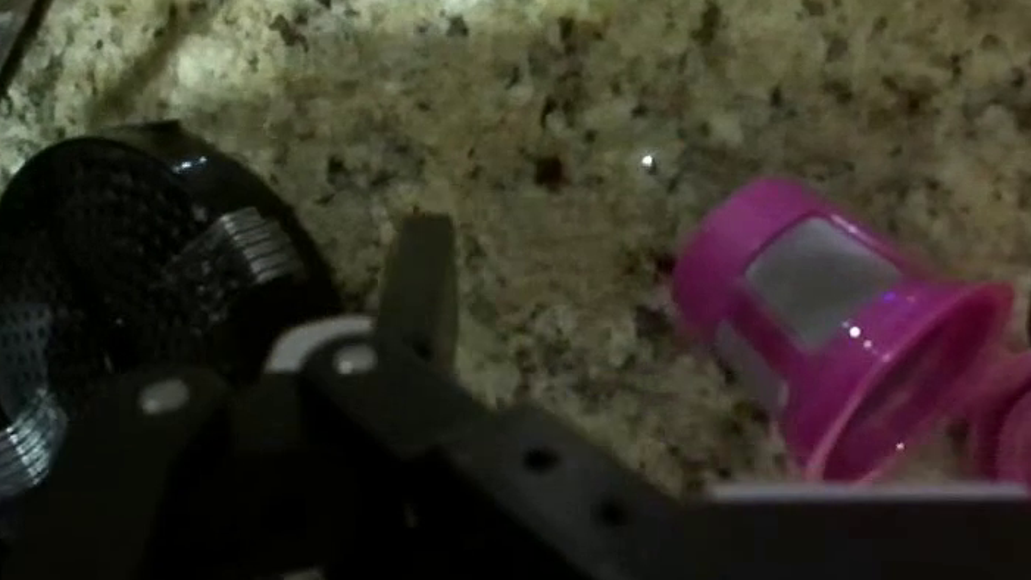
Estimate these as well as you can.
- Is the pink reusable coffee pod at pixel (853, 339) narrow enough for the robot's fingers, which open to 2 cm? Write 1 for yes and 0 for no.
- 0
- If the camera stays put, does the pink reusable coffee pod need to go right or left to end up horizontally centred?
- Left
